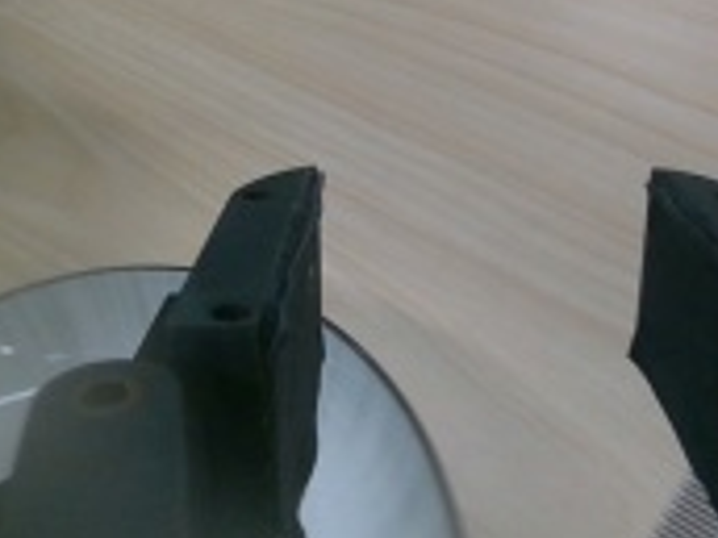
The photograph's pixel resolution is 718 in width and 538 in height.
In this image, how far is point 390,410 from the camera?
0.19 meters

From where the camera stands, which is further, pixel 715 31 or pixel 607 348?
pixel 715 31

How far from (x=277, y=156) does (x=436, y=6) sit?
83 millimetres

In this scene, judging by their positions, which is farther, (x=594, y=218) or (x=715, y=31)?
(x=715, y=31)

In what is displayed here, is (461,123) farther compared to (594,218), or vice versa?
(461,123)

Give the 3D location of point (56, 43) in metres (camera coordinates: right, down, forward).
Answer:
(-0.123, -0.092, 0.369)

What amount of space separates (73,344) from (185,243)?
0.189ft

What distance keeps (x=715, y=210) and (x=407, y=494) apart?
10.7 centimetres

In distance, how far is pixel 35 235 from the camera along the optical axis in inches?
11.94

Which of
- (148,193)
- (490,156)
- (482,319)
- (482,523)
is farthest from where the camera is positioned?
(148,193)

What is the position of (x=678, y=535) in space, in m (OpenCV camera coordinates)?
(0.068, 0.056, 0.194)

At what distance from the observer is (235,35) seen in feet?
1.11

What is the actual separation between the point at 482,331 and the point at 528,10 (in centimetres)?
12.8

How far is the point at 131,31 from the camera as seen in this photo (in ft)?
1.18

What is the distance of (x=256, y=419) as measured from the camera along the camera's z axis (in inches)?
3.01

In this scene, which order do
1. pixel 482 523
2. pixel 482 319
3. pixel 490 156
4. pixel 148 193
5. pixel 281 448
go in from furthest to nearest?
pixel 148 193, pixel 490 156, pixel 482 319, pixel 482 523, pixel 281 448

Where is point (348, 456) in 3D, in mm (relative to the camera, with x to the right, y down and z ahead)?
(-2, 39, 198)

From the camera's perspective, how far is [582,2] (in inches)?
11.79

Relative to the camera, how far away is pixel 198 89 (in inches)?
12.83

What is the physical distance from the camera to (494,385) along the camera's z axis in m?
0.23

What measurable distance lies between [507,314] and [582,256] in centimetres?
2.6

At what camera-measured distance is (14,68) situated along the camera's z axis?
36.5cm

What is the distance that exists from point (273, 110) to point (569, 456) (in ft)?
0.52
